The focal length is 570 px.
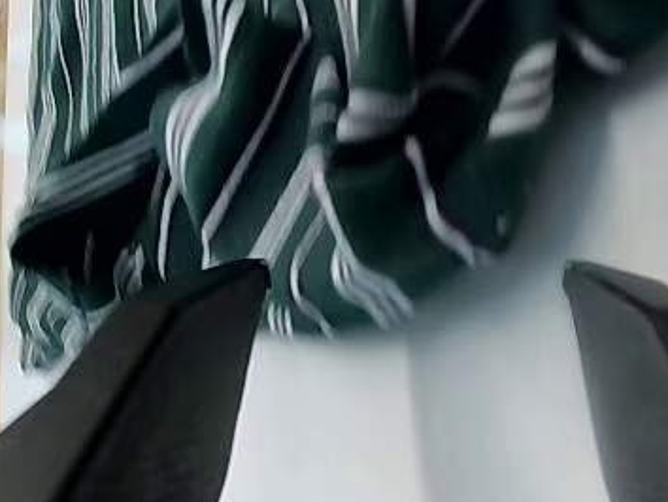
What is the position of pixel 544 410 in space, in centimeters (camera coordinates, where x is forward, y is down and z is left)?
(10.0, 2.8, -3.8)

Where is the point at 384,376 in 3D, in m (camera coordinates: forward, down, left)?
(0.131, 0.028, -0.012)

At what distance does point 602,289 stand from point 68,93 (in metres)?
0.30

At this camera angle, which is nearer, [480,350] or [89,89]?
[480,350]

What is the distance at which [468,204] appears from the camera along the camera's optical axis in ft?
0.32

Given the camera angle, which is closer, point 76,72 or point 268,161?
point 268,161

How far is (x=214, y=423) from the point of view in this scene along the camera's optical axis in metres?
0.08

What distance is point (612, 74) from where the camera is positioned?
0.289ft

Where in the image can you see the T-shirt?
[402, 46]

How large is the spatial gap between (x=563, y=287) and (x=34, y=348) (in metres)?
0.27

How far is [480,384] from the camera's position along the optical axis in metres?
0.11

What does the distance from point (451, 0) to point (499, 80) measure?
14 mm

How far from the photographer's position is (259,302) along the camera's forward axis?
95 mm

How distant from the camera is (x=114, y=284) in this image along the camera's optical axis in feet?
0.69

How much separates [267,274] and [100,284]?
13.5 centimetres

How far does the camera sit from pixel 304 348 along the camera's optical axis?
0.15 m

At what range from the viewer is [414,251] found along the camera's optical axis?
104 millimetres

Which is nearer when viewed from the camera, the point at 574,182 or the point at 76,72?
the point at 574,182
